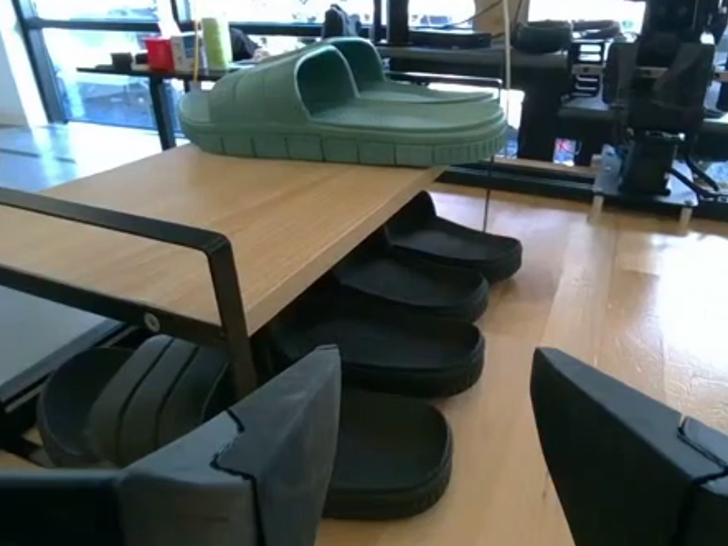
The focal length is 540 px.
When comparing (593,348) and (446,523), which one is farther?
(593,348)

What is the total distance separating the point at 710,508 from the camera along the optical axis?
5.3 cm

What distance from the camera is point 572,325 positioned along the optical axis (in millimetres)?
443

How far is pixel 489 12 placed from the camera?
1.11 metres

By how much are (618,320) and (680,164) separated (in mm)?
345

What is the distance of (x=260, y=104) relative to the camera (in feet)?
1.23

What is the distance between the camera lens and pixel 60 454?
321mm

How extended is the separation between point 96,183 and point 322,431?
31.8 cm

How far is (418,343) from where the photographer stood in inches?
15.03

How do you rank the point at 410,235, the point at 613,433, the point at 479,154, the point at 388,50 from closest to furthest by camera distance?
the point at 613,433, the point at 479,154, the point at 410,235, the point at 388,50

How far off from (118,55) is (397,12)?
1848 millimetres

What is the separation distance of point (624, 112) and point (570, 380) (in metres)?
0.55

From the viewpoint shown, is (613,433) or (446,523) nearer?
(613,433)

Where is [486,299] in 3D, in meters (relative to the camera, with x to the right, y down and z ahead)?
(0.105, 0.023, 0.454)

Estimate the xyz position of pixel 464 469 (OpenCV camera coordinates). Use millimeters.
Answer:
(59, 116, 309)

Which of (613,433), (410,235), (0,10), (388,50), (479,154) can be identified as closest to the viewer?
(613,433)

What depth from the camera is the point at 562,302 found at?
0.48 m

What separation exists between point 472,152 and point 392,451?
0.20m

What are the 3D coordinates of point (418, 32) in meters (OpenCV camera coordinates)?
(0.117, -0.512, 1.134)

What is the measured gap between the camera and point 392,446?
12.03 inches

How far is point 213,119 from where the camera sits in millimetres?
393

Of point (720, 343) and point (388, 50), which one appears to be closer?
point (720, 343)

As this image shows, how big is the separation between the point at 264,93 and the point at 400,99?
116 mm
